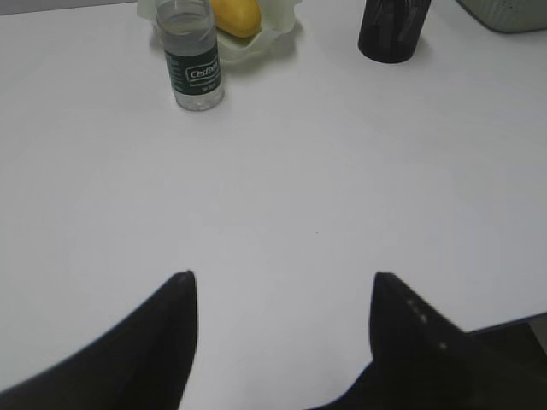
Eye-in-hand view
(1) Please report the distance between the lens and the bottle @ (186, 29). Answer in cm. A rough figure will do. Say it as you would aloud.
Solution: forty-two centimetres
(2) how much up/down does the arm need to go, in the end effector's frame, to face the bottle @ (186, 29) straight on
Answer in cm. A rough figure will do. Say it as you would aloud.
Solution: up by seven centimetres
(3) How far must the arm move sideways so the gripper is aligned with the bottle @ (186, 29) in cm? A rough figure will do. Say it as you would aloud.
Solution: left by nine centimetres
